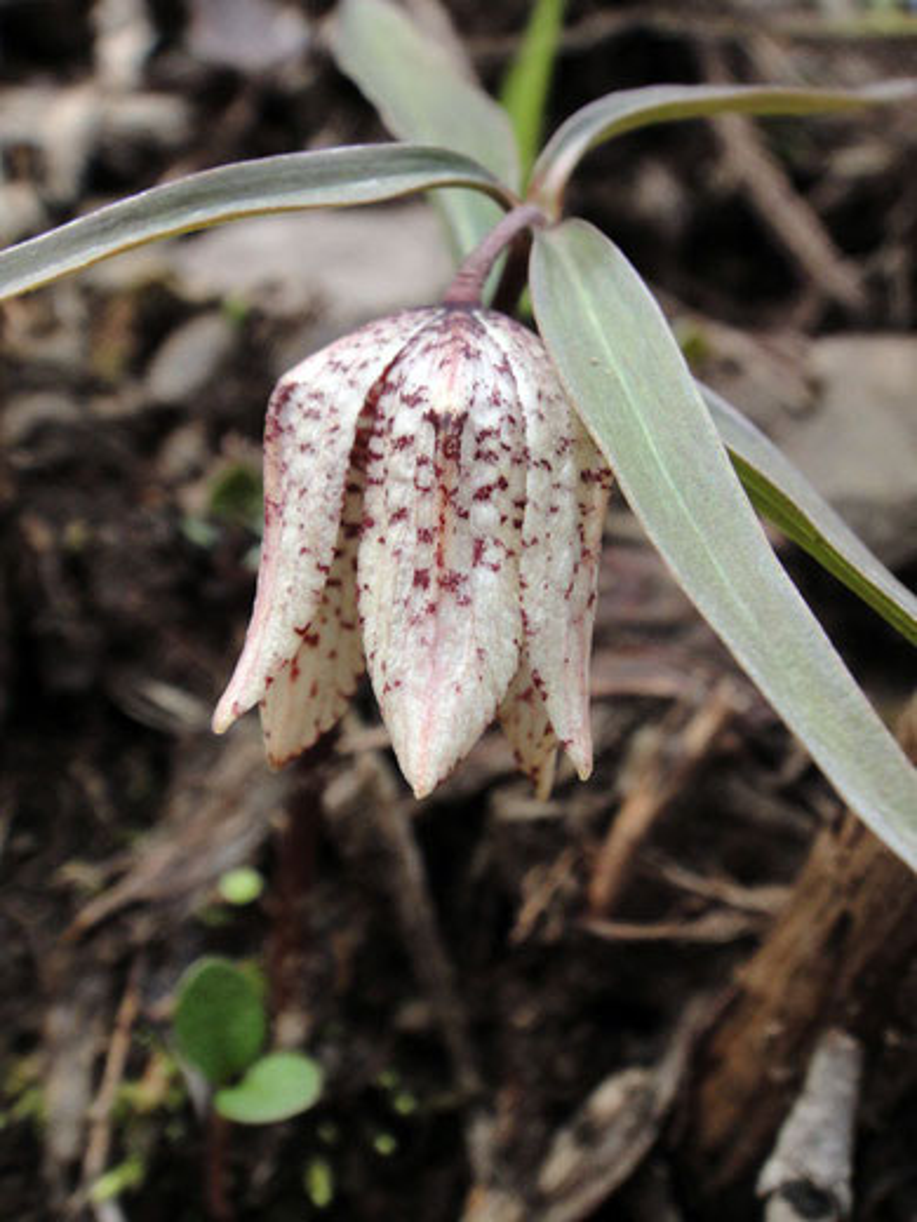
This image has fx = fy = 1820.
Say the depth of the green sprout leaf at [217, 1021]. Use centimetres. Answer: approx. 12 cm
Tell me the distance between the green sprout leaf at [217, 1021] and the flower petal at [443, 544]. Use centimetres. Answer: approx. 4 cm
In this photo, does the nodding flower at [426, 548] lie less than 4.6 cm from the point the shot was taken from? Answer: no
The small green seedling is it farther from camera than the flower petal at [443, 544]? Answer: yes
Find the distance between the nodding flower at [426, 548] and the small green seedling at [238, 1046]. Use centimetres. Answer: approx. 4 cm
